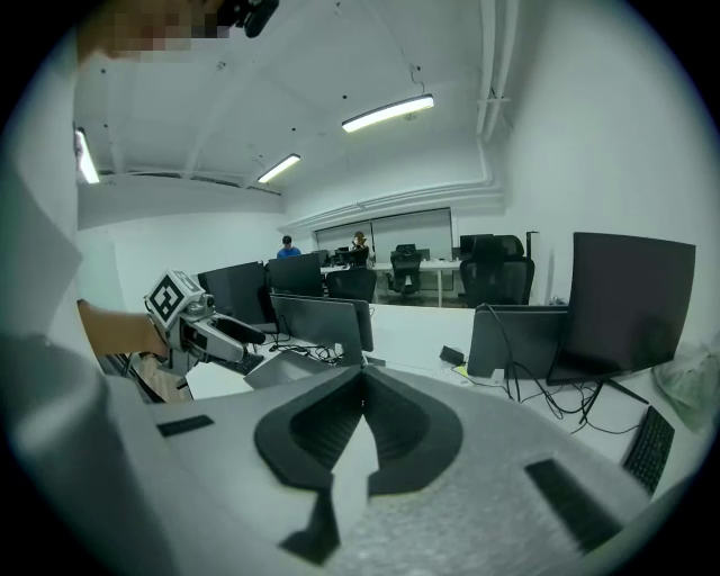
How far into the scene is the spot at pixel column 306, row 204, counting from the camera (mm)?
Approximately 4428 mm.
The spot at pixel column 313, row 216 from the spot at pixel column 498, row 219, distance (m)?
Approximately 3.937 m.
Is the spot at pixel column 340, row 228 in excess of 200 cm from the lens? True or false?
True.
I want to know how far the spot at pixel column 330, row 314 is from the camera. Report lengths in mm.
Approximately 721 mm.
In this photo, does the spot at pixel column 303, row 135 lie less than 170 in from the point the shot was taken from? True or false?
True.
